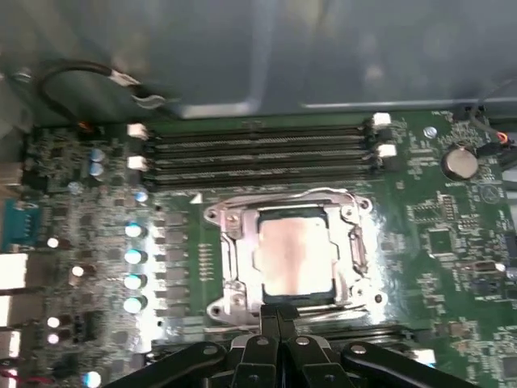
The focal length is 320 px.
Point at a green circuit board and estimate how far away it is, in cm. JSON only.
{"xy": [435, 225], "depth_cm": 19.9}
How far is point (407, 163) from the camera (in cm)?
20.7
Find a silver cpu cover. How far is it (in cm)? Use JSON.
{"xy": [293, 246], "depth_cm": 18.4}
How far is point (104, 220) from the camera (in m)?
0.190
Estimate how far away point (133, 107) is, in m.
0.191
